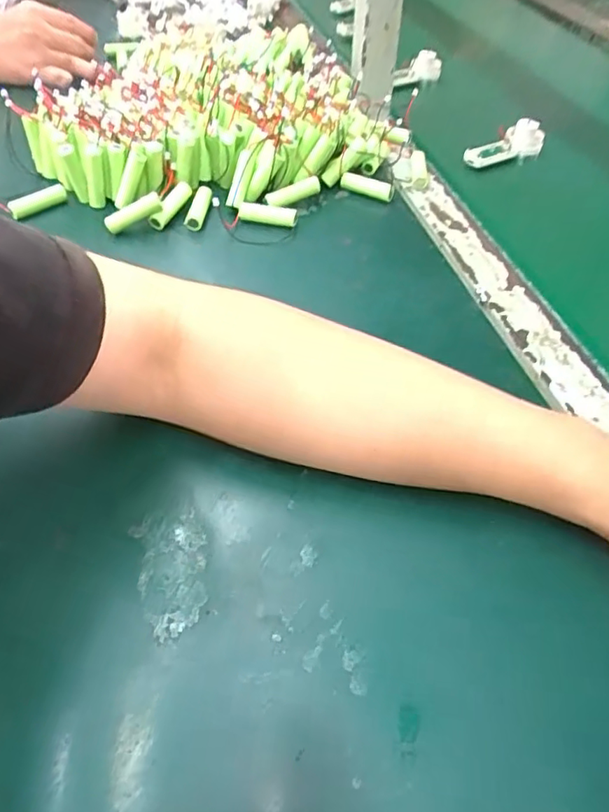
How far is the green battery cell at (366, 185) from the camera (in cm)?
51.4
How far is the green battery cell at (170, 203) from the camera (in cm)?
48.1
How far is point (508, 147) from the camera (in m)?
0.573
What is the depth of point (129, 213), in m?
0.462
